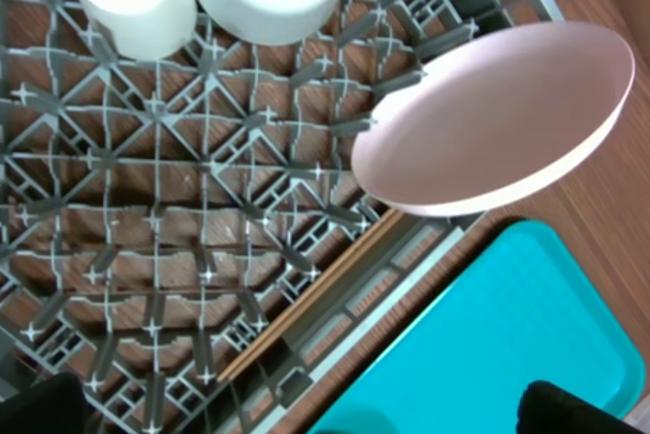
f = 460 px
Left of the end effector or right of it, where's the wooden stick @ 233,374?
left

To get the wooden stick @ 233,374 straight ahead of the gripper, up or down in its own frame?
down

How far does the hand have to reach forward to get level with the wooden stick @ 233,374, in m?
0.233

